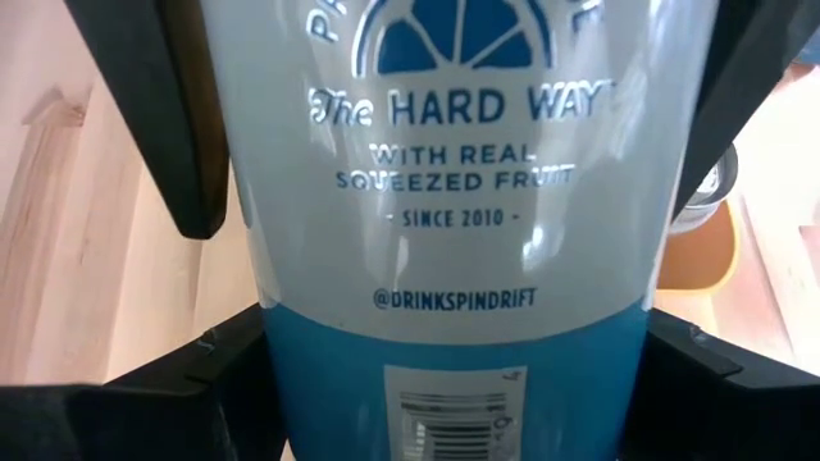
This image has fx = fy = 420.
Q1. In this camera frame, is the white-and-blue soda can near 461,217 above or below where the gripper is pointing, i.e. should it move up or down?
A1. up

Q2. What's the camera's distance to the white-and-blue soda can near 461,217?
A2. 1.8 inches

